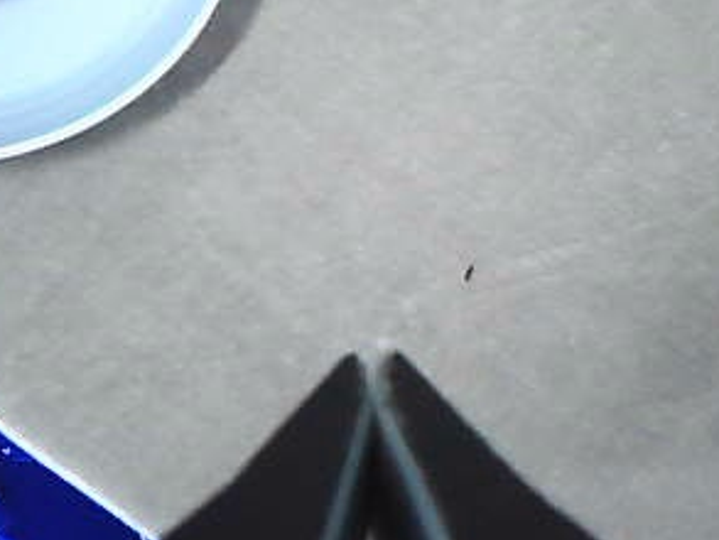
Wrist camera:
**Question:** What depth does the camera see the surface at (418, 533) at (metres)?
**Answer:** 0.095 metres, roughly.

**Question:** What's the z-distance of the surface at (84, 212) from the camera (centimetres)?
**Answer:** Maybe 36.7 centimetres.

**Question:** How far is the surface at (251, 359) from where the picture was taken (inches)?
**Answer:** Maybe 14.5 inches.

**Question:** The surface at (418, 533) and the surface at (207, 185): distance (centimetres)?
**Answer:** Around 29.0 centimetres.

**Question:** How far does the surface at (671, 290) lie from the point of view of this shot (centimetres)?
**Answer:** I'd estimate 39.0 centimetres.

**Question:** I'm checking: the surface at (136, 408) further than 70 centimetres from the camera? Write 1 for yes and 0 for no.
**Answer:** 0

